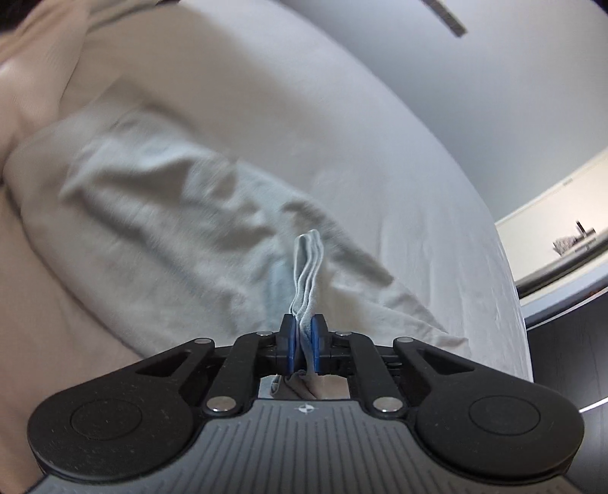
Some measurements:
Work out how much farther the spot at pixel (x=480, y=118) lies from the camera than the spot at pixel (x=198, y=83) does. 1258 millimetres
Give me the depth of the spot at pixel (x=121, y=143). 168 millimetres
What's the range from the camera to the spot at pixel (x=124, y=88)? 188 millimetres
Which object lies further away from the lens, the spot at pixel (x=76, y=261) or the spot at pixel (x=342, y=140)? the spot at pixel (x=342, y=140)
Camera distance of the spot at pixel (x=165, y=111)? 210 millimetres
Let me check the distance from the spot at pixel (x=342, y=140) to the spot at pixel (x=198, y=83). 221 millimetres
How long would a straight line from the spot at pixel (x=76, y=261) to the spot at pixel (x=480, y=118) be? 2117 millimetres
